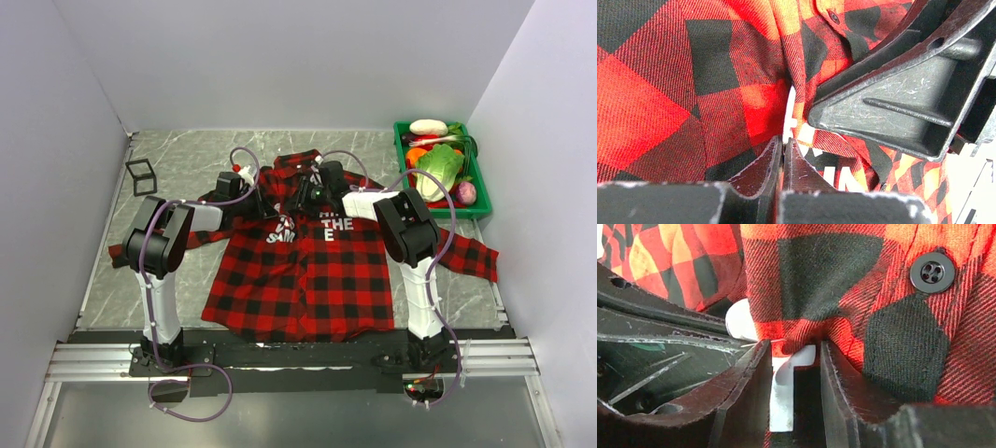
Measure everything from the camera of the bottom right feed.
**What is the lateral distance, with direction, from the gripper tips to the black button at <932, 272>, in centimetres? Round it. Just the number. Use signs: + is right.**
+4

